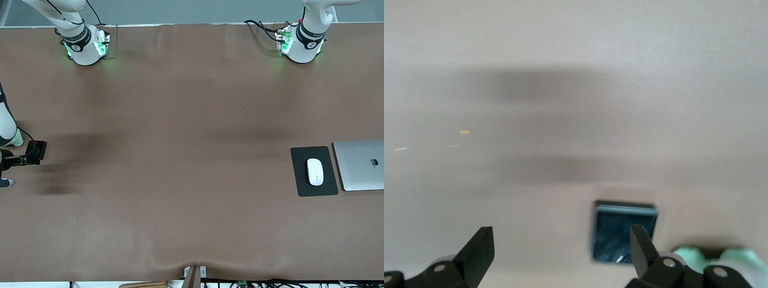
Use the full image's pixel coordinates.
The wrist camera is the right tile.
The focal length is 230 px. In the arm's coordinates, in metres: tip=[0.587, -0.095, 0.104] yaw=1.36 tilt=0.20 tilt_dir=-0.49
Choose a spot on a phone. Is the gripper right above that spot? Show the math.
Phone: pixel (624, 231)
Where the gripper would land: (572, 168)
Offset right in the image ≈ 0.063 m
Offset up in the image ≈ -0.080 m
Image right, in the arm's axes = (cos(yaw), sin(yaw)) = (cos(1.36), sin(1.36)) = (0.209, 0.978)
Image up, in the arm's axes = (-sin(yaw), cos(yaw)) = (-0.978, 0.209)
Move = offset right × image right + offset up × image up = 0.063 × (0.209, 0.978) + (-0.080) × (-0.978, 0.209) = (0.091, 0.045) m
Target = tip + move = (0.587, -0.095) + (0.091, 0.045) = (0.678, -0.050) m
Distance to move = √(0.091² + 0.045²) = 0.102 m
Lined up (within 0.02 m)? 0.102 ≥ 0.02, so no
